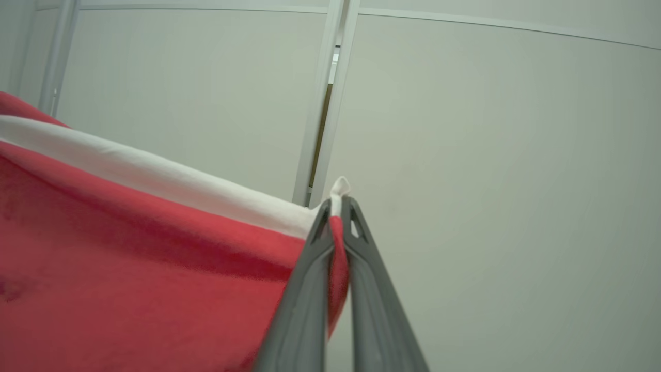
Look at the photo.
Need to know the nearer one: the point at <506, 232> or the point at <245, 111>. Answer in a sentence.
The nearer one is the point at <506, 232>.
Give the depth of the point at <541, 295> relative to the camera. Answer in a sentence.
It's about 58.2 centimeters away.
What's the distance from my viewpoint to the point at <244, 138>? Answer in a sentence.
That's 73.6 centimeters.
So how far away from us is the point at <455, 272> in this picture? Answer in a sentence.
I'd estimate 61.5 centimeters.
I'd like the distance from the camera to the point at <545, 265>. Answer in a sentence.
I'd say 58.3 centimeters.
